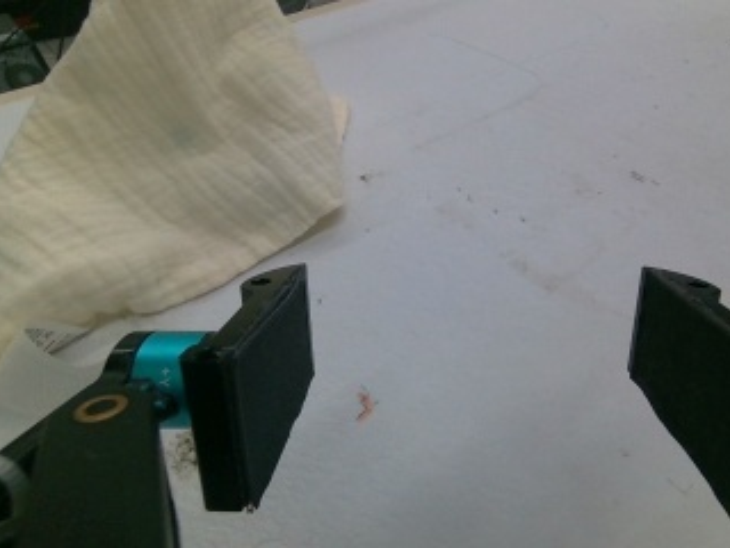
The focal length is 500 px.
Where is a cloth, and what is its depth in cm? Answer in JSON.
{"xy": [156, 172], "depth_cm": 22.2}
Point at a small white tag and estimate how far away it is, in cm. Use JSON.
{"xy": [39, 348], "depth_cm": 18.5}
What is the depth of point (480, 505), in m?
0.150
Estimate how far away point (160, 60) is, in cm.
21.2
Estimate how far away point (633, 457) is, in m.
0.159
